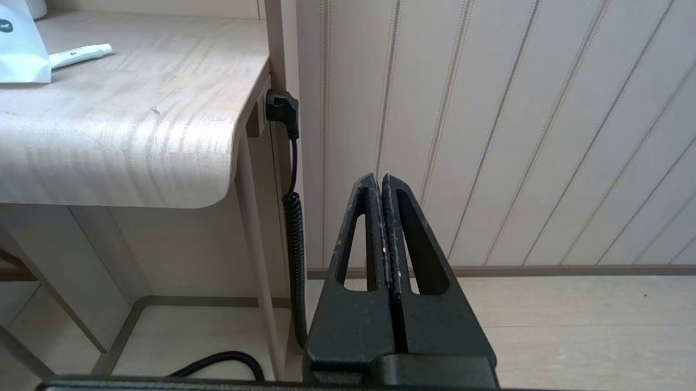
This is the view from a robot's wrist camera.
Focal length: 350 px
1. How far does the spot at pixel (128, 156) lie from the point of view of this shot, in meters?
0.245 m
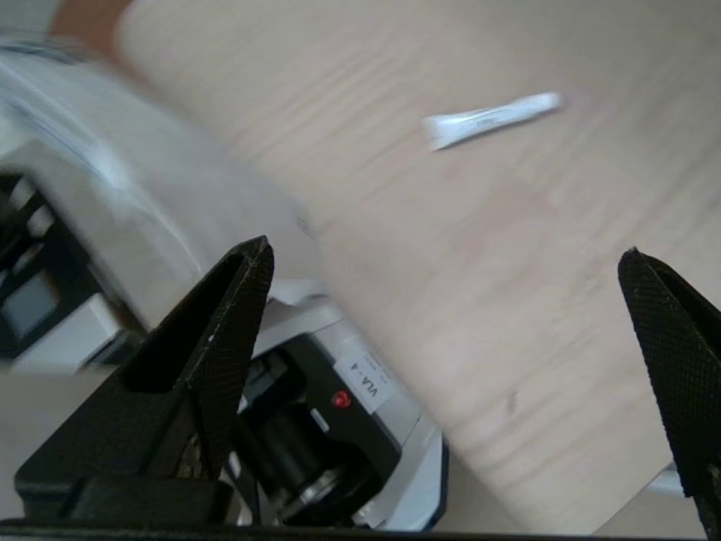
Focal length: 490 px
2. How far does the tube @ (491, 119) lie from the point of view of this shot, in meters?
0.277 m
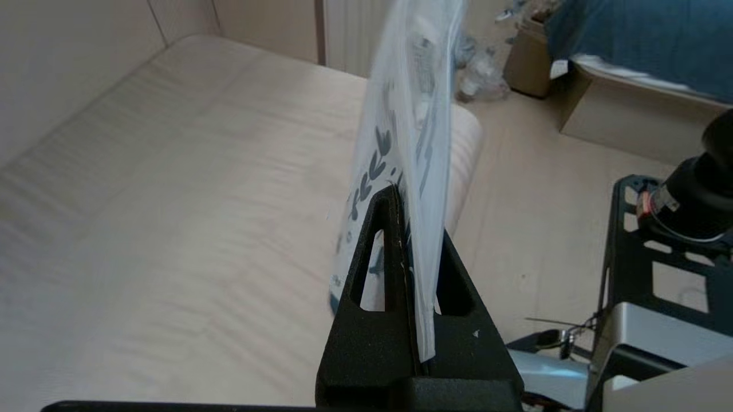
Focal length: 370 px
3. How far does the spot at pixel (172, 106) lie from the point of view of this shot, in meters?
0.360 m
